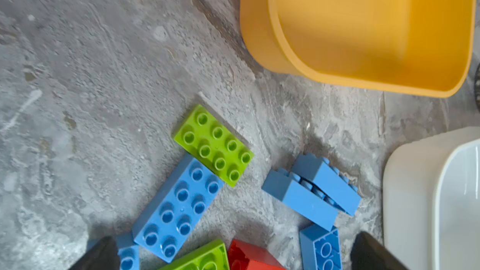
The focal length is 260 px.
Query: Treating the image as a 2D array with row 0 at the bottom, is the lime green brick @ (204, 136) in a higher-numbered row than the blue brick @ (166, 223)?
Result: yes
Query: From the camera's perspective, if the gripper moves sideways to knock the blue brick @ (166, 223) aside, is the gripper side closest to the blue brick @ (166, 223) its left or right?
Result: left
